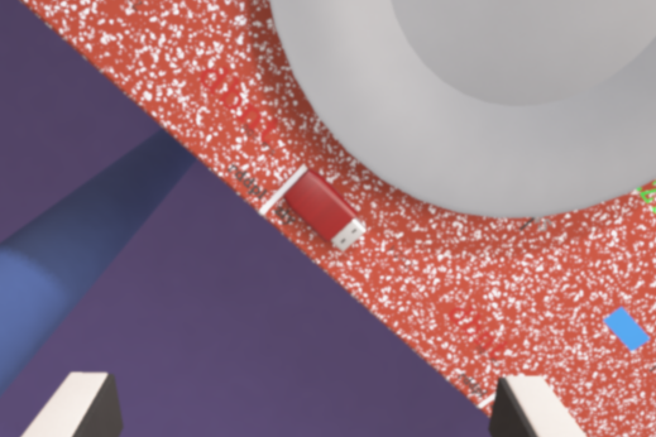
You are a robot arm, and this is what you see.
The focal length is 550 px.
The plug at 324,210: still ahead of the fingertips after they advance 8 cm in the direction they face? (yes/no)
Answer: yes
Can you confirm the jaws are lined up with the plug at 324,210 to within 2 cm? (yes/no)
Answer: yes
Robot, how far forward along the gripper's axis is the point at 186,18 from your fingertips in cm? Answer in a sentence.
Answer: Measured along the approach axis, the fingertips are short of the point at 186,18 by 17.4 cm.
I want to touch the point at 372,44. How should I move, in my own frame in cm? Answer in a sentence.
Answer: Relative to the jaws and in their own frame, the point at 372,44 is 2.9 cm to the right, 7.5 cm up and 16.5 cm forward.
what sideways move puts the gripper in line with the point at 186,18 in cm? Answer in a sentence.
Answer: Compared with the fingertips, the point at 186,18 sits off to the side by 5.6 cm to the left.
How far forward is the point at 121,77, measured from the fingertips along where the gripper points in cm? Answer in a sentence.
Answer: Along the tool axis, the point at 121,77 sits beyond the tool tip by 17.4 cm.
